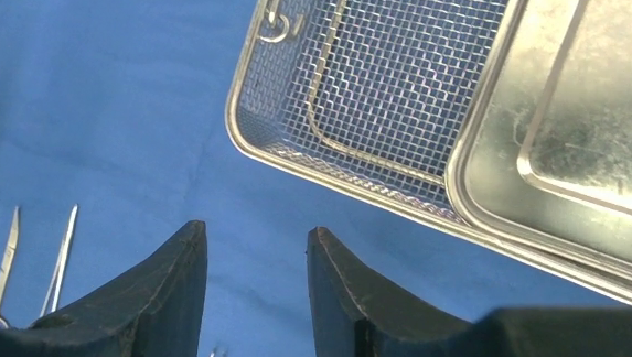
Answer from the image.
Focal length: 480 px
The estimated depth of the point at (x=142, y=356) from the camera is 6.9 cm.
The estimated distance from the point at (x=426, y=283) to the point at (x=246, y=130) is 14.3 cm.
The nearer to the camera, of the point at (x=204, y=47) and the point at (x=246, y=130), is the point at (x=246, y=130).
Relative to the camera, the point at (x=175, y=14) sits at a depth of 35.9 cm.
